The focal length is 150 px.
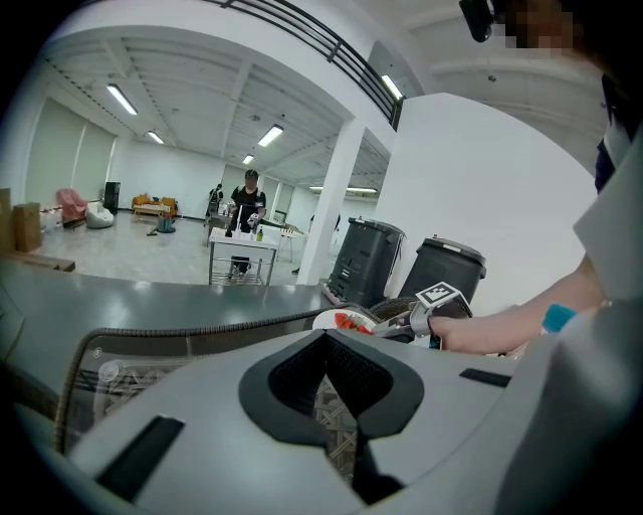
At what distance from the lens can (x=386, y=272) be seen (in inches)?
59.93

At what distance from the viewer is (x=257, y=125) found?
7.681 feet

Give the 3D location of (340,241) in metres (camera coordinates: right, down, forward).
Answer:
(0.634, -0.513, 5.460)

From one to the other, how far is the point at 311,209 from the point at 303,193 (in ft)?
2.189

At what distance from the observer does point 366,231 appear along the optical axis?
1476mm

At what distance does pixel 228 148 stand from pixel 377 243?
5.076 metres

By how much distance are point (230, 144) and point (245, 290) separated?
4.311 m

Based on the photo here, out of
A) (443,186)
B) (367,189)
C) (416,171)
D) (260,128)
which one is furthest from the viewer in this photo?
(367,189)

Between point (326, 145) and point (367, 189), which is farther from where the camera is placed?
point (367, 189)

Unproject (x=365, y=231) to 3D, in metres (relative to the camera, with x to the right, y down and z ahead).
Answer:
(0.429, -0.244, 1.486)

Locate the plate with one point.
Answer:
(326, 320)

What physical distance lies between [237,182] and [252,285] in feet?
15.214

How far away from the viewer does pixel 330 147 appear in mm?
2563

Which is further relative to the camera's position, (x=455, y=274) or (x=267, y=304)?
(x=267, y=304)

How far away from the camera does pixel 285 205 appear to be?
17.972 feet

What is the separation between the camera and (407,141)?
1.839 meters

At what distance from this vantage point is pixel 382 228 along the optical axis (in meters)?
1.370

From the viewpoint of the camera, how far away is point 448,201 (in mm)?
1494
